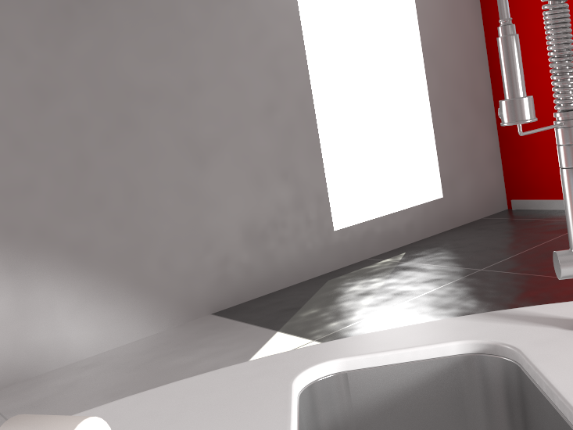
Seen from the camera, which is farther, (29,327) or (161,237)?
(161,237)

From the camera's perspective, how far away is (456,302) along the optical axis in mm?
4120

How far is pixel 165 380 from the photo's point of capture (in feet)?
11.9

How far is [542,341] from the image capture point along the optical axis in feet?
3.23

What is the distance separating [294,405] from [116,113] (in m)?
3.66

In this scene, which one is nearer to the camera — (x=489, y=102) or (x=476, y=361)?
(x=476, y=361)

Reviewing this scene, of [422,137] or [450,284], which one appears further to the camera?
[422,137]

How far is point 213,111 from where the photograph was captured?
4.72 m

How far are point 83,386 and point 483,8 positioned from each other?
4894 millimetres

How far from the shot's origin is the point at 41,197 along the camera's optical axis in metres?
4.03

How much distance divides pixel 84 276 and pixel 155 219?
0.57 m

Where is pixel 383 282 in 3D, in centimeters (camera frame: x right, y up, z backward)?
(67, -46, -481)

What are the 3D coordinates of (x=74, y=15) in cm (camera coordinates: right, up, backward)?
(-128, 120, -412)

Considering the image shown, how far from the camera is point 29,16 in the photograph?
3958 mm

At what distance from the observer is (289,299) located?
4.77 metres

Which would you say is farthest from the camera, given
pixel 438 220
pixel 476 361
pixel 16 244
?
pixel 438 220

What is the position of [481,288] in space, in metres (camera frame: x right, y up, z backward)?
(1.20, -0.45, -4.30)

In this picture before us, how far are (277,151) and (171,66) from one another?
3.31 feet

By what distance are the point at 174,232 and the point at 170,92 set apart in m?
0.92

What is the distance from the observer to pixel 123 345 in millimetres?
4357

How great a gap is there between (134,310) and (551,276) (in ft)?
8.54

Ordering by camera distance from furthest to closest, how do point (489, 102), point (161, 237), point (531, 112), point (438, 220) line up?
point (489, 102) > point (438, 220) > point (161, 237) > point (531, 112)

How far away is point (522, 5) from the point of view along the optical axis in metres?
6.11
